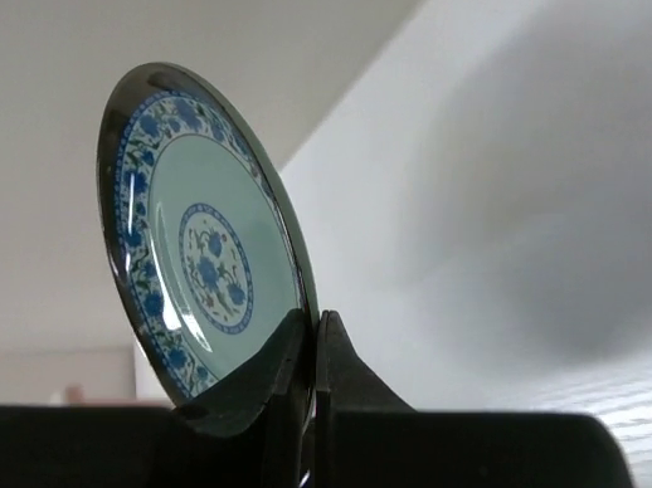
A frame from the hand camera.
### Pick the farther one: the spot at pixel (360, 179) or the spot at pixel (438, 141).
The spot at pixel (360, 179).

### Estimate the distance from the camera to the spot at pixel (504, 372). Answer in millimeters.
About 238 millimetres.

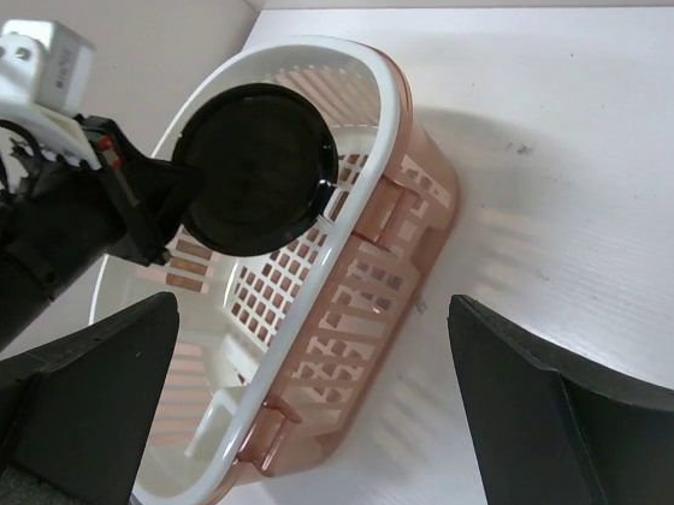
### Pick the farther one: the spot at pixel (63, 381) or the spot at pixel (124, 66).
The spot at pixel (124, 66).

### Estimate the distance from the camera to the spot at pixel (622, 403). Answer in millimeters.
About 66 millimetres.

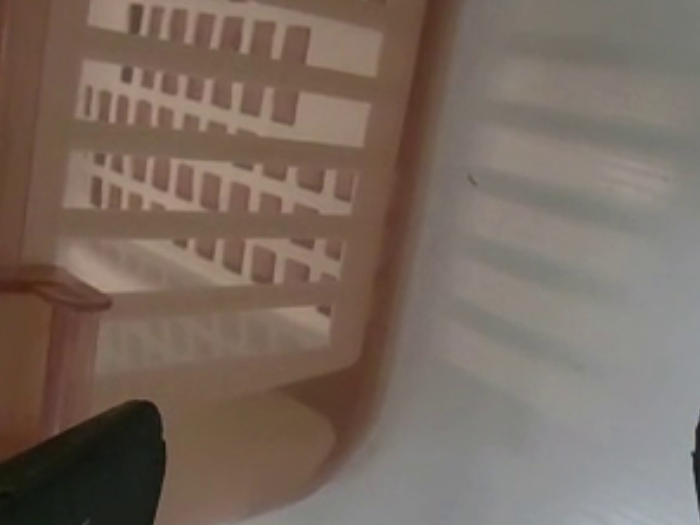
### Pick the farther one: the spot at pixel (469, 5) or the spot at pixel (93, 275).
The spot at pixel (469, 5).

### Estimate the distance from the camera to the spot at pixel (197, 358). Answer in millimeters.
About 266 millimetres.

